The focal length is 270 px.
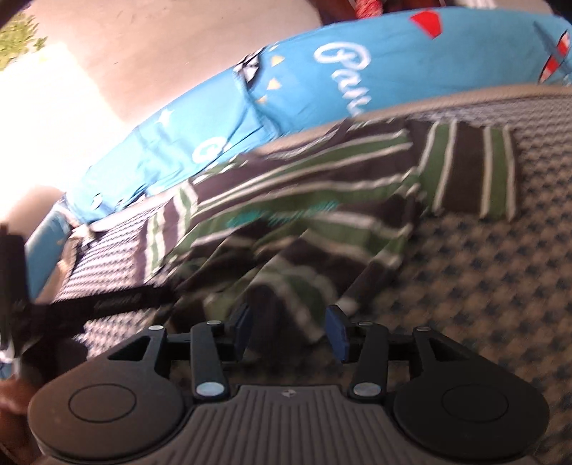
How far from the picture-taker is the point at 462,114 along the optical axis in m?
0.29

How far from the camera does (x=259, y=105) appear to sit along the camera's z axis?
1.356 ft

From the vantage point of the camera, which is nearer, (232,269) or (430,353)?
(430,353)

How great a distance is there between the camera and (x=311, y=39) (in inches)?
13.30

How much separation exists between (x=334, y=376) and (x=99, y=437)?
0.16 metres

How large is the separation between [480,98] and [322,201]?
327 millimetres

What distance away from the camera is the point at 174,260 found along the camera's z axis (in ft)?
1.13

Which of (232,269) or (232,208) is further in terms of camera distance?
(232,208)

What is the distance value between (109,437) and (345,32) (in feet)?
1.62

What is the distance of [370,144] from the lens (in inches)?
12.43

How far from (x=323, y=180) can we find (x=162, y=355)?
0.28 meters

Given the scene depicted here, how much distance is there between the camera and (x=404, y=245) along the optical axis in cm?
20.9

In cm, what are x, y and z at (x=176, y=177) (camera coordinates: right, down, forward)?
(-24.0, -15.0, 52.1)

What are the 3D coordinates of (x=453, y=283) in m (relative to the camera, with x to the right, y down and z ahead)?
(0.126, 0.027, 0.174)

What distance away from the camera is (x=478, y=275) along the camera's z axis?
169 millimetres

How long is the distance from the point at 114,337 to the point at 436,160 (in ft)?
1.60

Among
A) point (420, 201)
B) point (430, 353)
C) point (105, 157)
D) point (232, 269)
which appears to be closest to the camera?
point (430, 353)

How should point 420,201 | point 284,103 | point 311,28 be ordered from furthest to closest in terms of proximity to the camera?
point 311,28, point 284,103, point 420,201

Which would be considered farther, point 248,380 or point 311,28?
point 311,28

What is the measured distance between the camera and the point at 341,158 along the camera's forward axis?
0.32 metres

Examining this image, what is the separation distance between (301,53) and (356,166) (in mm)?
234

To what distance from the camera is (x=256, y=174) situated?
1.268 feet

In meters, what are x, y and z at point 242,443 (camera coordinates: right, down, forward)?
(-0.009, 0.037, 0.040)
